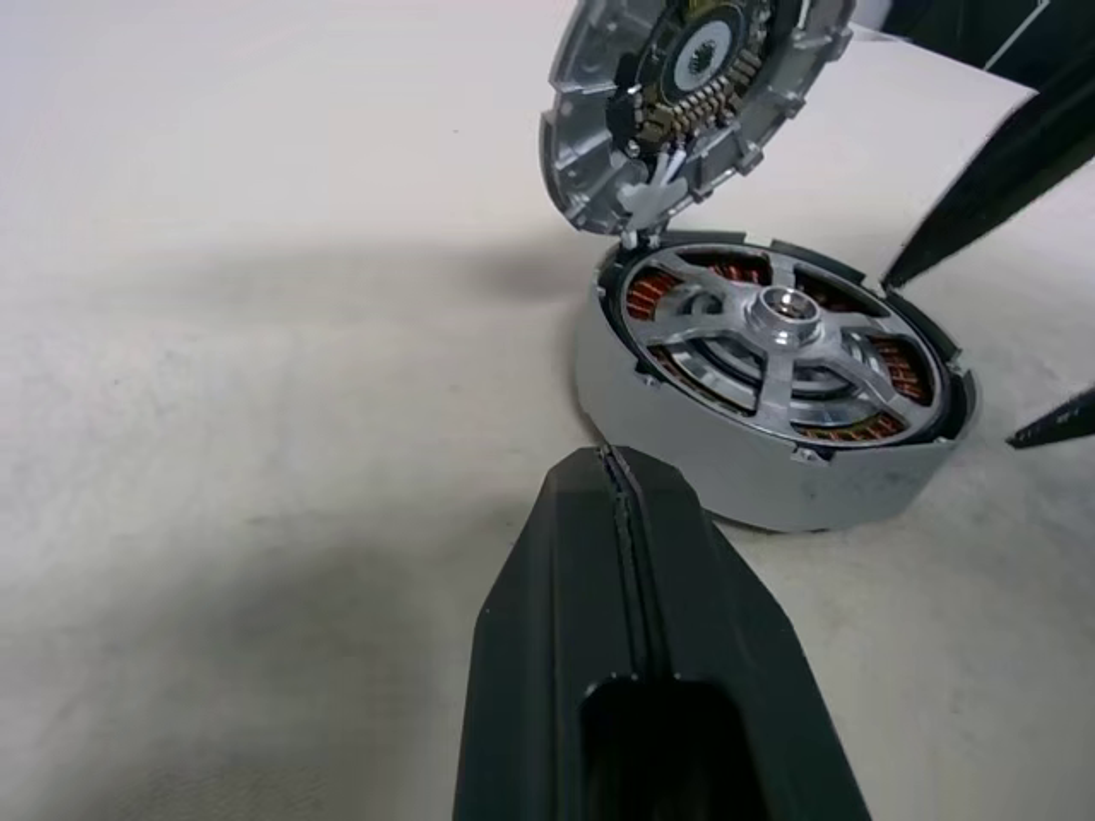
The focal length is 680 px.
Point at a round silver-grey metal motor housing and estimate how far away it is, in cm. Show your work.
Location: (861, 426)
Opposite edges: (593, 287), (934, 473)
Span in pixels = √((934 − 593)² + (473 − 287)²) = 388 px
Physical span ≈ 8.5 cm
Distance = focal length × physical span / span in pixels = 680 × 8.5 / 388 = 14.9 cm
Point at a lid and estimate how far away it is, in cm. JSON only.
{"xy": [674, 89], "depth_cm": 15.3}
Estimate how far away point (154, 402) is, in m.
0.14
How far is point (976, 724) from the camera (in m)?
0.12
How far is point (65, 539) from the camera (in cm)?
11.7
